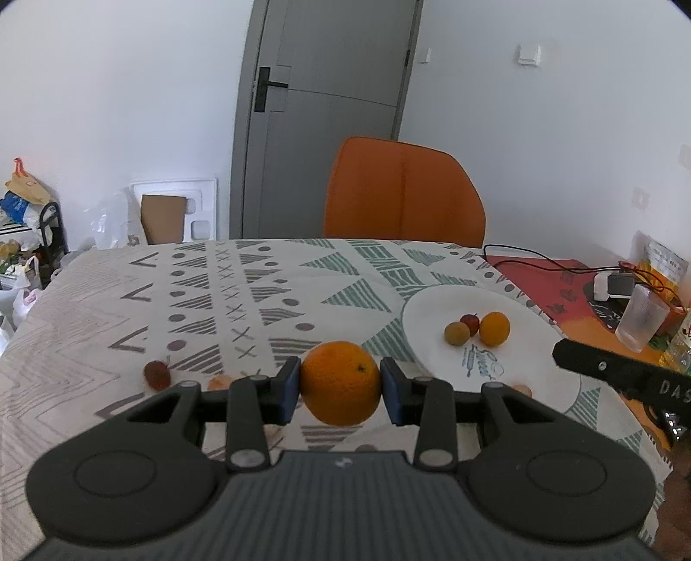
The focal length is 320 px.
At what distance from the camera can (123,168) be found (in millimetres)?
1253

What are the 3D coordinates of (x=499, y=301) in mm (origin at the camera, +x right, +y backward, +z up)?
(196, -369, -16)

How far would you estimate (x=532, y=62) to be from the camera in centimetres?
76.2

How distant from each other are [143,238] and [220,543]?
64.42 inches

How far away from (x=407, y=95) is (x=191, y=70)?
114.3cm

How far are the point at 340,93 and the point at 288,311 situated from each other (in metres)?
1.509

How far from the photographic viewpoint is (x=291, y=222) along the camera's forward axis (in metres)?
1.730

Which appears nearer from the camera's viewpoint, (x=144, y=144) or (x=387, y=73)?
(x=144, y=144)

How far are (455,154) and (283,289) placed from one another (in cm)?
119.9

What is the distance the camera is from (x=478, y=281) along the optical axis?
48.4cm

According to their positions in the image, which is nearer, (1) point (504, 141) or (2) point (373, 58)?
(1) point (504, 141)

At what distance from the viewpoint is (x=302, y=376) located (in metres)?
0.131

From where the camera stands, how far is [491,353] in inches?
12.91

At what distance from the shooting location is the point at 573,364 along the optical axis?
143mm

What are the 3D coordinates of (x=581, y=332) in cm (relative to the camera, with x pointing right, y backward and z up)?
(39.2, -41.9, -7.1)

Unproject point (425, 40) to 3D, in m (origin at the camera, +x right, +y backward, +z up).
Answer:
(0.436, -1.292, 1.322)

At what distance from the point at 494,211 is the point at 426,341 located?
98.2cm

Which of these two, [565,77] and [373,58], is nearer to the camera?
[565,77]

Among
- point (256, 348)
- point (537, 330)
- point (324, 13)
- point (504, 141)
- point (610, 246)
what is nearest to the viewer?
point (256, 348)

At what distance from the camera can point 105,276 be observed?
33.7 centimetres

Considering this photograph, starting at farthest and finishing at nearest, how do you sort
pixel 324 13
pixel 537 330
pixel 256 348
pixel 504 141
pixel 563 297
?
pixel 324 13
pixel 504 141
pixel 563 297
pixel 537 330
pixel 256 348

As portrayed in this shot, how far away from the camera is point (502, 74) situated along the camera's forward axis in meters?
0.916

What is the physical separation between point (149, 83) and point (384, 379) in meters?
1.681
